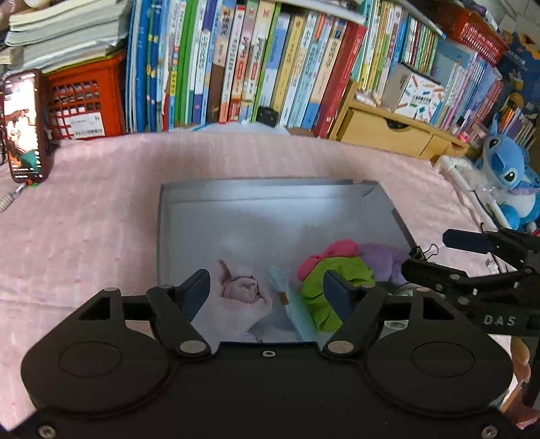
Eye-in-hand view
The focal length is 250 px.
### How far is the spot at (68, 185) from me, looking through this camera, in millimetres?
Close to 257 millimetres.

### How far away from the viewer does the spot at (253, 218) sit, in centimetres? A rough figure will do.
Maybe 29 centimetres.

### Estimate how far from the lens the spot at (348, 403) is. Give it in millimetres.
I'd say 40 millimetres.

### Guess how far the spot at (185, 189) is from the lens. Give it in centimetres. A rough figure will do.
Somewhere near 27 centimetres.

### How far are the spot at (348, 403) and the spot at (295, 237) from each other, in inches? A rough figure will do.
My estimate is 10 inches.

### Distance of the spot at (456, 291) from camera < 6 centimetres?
no

